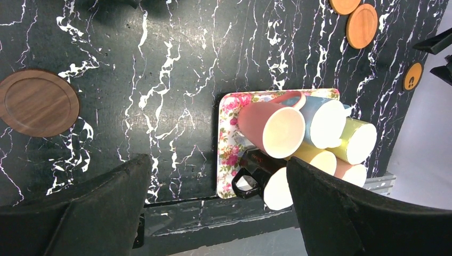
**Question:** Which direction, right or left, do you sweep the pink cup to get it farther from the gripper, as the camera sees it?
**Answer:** right

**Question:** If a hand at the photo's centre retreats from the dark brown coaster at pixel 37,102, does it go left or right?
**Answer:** right

